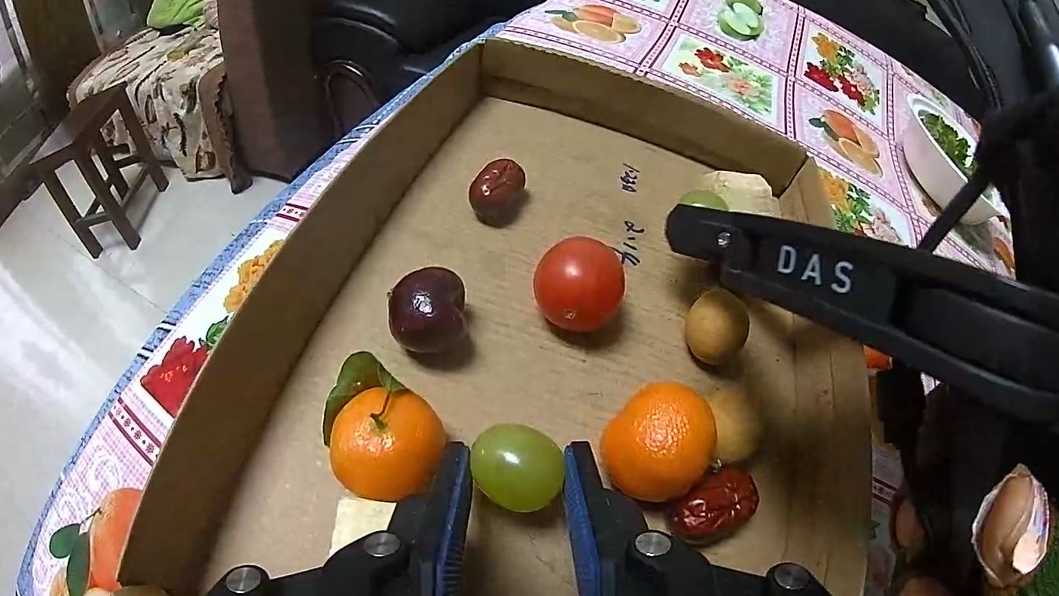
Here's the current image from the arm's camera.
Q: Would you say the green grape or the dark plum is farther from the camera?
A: the dark plum
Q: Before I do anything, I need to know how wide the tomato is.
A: 3.2 cm
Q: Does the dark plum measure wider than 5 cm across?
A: no
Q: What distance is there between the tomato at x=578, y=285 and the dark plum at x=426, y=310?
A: 5.0 cm
